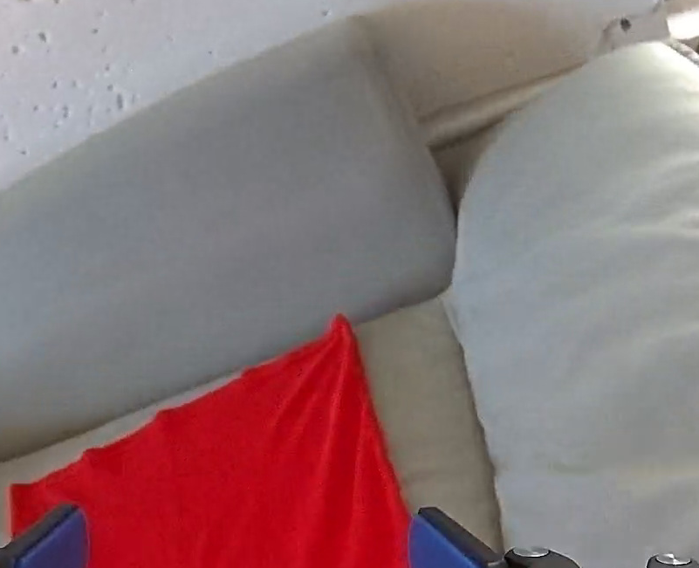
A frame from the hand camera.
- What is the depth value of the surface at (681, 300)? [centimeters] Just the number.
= 36.4
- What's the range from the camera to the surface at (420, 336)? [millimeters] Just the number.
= 569
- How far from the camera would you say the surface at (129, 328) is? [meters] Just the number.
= 0.642
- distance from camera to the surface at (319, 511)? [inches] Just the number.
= 17.8
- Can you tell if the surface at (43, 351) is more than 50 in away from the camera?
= no
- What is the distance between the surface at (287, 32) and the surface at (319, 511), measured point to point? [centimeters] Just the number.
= 47.6
